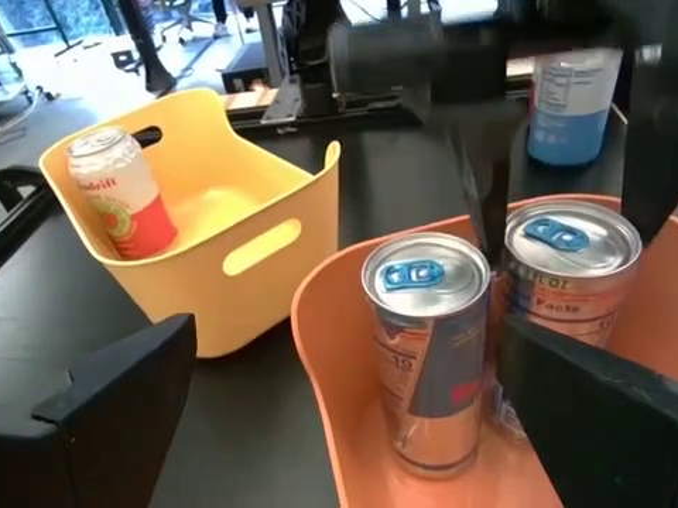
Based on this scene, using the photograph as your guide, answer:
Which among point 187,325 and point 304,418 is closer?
point 187,325

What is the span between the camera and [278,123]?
2.159ft

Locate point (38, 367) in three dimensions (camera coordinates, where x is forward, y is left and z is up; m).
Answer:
(0.380, 0.264, -0.100)

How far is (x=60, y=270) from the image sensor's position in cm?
49.0

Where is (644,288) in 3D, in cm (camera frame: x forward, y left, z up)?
(23.3, -14.9, -1.7)

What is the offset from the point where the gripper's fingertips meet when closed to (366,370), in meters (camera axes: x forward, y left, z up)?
(0.169, -0.014, -0.050)

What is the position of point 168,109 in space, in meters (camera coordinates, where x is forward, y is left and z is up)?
(0.479, 0.183, 0.155)

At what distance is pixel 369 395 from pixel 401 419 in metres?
0.05

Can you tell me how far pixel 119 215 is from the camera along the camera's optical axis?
0.42m

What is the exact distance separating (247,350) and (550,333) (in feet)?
0.98

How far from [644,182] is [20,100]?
527.2 cm

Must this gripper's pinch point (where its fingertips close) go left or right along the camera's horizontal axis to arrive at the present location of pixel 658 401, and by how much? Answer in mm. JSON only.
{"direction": "right", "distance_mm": 44}

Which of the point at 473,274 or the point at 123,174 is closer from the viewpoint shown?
the point at 473,274

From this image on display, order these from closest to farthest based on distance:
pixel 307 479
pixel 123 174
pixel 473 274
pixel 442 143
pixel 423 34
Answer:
pixel 423 34 → pixel 473 274 → pixel 307 479 → pixel 123 174 → pixel 442 143

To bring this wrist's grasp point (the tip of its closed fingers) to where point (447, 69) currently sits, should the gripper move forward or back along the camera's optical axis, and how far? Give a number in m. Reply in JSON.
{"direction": "forward", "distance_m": 0.040}

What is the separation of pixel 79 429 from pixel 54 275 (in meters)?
0.51

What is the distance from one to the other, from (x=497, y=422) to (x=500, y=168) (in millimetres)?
167

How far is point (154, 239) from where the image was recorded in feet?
1.48

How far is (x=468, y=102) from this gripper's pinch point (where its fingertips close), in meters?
0.09

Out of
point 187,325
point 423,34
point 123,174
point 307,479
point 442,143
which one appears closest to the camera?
point 187,325

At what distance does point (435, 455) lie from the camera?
24.4 centimetres

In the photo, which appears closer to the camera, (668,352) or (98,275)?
(668,352)

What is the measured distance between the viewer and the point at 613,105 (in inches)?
21.41

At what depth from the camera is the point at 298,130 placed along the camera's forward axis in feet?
2.18

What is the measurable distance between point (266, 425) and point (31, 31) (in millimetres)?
5753

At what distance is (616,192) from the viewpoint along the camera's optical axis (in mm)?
454

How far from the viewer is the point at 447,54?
14.7cm
